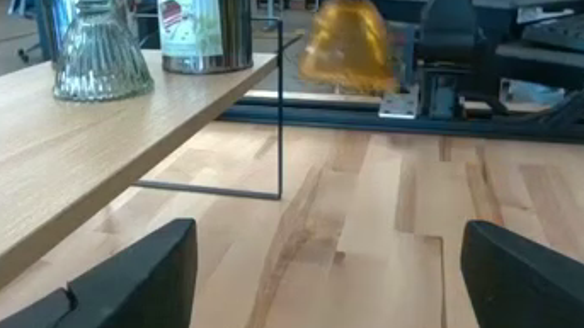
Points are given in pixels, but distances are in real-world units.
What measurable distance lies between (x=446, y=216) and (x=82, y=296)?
17.82 inches

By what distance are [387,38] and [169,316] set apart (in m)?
0.28

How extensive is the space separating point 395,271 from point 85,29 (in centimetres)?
28.3

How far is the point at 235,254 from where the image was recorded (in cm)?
43.2

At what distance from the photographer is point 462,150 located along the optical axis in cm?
62.2

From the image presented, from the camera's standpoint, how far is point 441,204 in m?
0.51

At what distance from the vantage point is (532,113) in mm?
712

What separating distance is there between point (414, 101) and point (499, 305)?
66.5cm

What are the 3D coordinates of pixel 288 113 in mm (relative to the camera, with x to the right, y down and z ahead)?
(-5, -67, 723)

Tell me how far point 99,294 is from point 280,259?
0.36 meters

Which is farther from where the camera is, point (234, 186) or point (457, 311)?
point (234, 186)

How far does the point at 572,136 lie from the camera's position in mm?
671

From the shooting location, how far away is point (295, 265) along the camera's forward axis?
420 millimetres

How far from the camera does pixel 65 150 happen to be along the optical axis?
0.964 ft

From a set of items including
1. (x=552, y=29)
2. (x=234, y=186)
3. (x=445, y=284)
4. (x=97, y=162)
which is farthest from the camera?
(x=552, y=29)

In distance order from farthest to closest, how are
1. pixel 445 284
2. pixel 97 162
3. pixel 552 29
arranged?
pixel 552 29
pixel 445 284
pixel 97 162

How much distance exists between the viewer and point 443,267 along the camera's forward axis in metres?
0.42

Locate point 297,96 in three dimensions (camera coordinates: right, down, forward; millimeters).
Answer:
(7, -93, 752)

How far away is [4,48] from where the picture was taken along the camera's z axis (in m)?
3.54

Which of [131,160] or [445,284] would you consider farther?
[445,284]

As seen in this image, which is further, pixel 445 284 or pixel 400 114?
pixel 400 114

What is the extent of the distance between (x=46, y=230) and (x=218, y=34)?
274mm

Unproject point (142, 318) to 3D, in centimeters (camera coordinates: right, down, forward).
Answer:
(-2.0, 2.1, 7.5)
